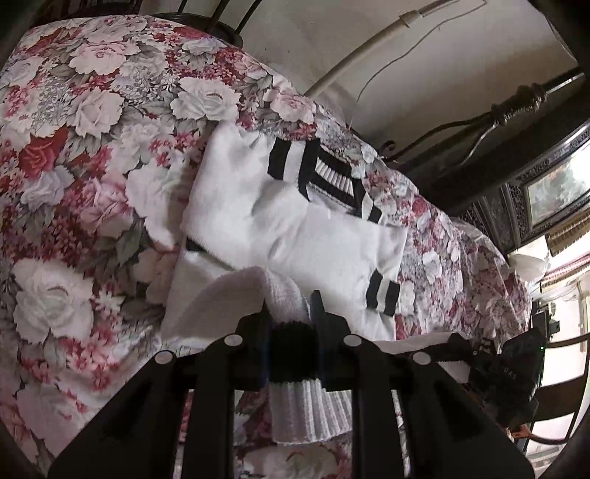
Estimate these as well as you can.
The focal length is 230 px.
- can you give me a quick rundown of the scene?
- A white knit garment with black stripes is lying partly folded on a flowery cloth. A black gripper is in the foreground over part of the garment, and another dark robot-like device is at the right edge. There's a pale wall or floor area, a framed picture and some dark furniture in the background.
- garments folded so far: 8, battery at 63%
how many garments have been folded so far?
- 8 garments
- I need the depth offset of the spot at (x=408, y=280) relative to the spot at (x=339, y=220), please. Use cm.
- 7cm
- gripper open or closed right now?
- Looks closed
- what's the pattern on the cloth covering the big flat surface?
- Floral, with large roses
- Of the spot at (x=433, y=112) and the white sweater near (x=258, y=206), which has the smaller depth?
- The white sweater near (x=258, y=206)
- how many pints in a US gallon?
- 8 pints
